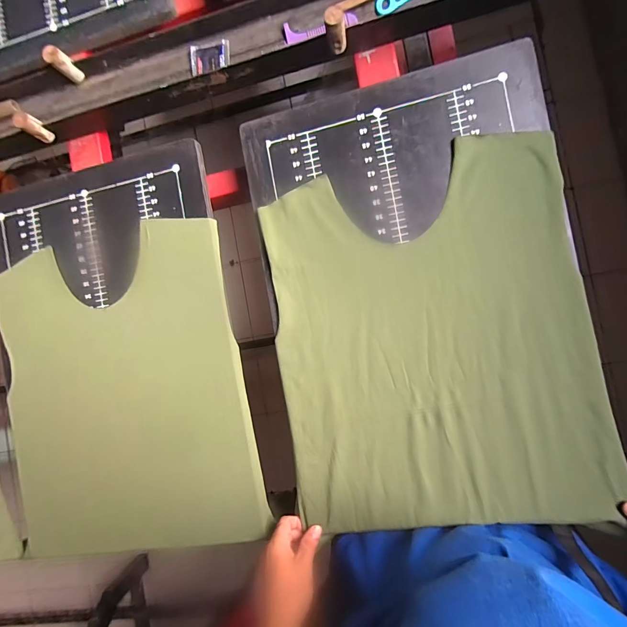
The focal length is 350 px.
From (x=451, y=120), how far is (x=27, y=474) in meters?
0.829

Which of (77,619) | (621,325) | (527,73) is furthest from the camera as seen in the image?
(77,619)

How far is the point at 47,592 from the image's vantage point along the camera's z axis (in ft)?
4.641

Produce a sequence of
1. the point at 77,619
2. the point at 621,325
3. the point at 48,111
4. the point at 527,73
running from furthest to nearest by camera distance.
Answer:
the point at 77,619, the point at 621,325, the point at 48,111, the point at 527,73

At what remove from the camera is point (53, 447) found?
0.582m

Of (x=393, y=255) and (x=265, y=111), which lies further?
(x=265, y=111)

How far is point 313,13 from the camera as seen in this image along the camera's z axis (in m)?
0.487

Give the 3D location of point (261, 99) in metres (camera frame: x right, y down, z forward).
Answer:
(-0.190, -0.774, 1.272)

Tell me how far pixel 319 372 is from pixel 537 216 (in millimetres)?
342

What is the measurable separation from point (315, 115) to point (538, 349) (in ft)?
1.406

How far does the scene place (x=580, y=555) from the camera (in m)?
0.403

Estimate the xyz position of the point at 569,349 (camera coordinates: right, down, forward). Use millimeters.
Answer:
(315, 45, 433)

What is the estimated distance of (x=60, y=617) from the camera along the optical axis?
1.335m

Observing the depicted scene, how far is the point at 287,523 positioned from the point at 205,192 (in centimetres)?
49.0

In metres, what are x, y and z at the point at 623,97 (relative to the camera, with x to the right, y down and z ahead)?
(0.944, -0.658, 1.070)

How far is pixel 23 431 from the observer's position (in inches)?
22.39

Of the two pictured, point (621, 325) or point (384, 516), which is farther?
point (621, 325)

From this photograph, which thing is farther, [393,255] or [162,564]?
[162,564]

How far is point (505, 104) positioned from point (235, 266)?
2.759 ft

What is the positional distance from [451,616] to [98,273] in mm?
603

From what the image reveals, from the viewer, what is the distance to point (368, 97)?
1.556ft

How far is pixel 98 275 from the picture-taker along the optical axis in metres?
0.553

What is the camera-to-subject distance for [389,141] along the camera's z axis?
473mm
